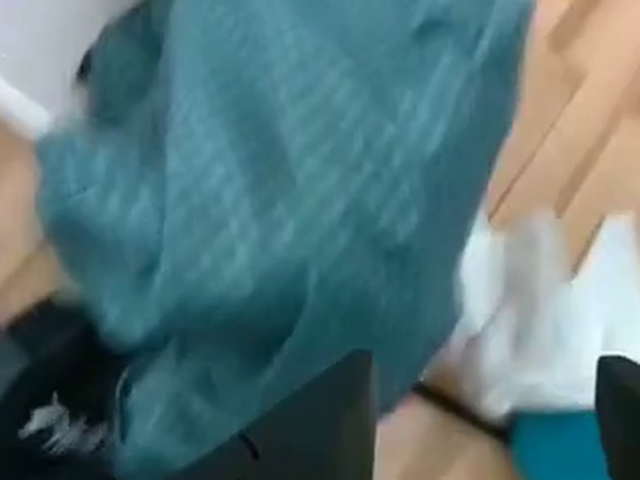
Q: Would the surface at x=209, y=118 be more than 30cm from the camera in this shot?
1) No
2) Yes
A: 1
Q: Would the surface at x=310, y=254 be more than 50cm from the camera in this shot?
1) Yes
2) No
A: 2
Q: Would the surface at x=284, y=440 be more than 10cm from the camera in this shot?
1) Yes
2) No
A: 2
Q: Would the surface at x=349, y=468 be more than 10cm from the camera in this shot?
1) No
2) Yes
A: 1
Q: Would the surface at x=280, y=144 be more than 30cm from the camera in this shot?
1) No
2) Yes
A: 1
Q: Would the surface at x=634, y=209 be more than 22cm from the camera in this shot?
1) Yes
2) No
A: 1
